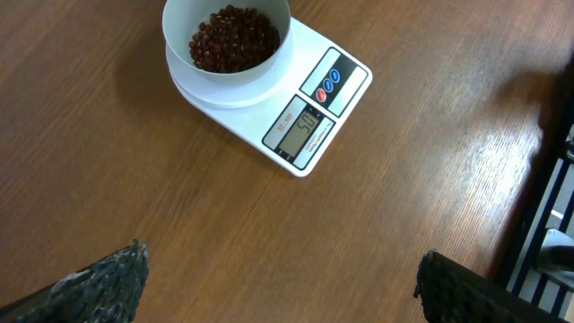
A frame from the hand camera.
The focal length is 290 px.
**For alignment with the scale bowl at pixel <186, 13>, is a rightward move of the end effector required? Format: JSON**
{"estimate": false}

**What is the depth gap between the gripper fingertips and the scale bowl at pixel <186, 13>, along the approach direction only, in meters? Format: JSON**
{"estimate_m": 0.261}

